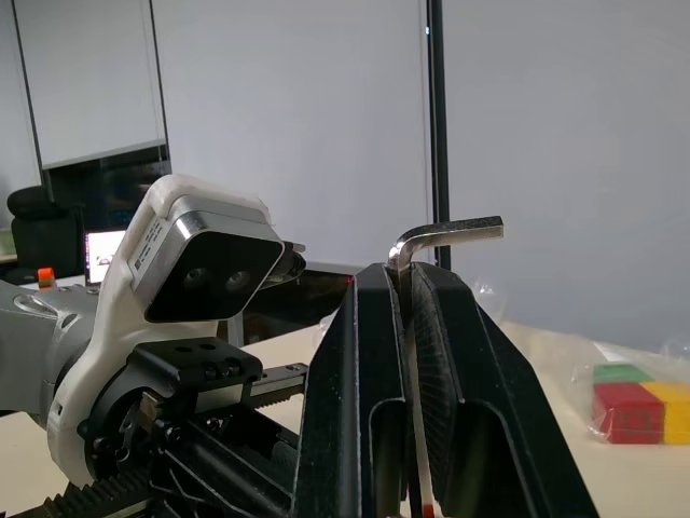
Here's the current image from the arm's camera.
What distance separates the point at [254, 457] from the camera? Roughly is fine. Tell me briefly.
It's roughly 4in from the lens.
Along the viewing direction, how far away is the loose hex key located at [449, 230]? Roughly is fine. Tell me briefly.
That's 4in.
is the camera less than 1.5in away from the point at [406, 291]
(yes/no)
no
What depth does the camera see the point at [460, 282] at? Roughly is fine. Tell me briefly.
It's roughly 3in from the lens.
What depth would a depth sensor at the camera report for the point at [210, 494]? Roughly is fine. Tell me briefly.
It's about 4in away.
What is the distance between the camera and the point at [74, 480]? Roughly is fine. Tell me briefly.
5in, roughly.
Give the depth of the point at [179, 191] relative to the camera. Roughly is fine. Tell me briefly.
I'd say 5in.
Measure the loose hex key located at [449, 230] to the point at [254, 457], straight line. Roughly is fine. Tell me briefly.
My estimate is 3in.
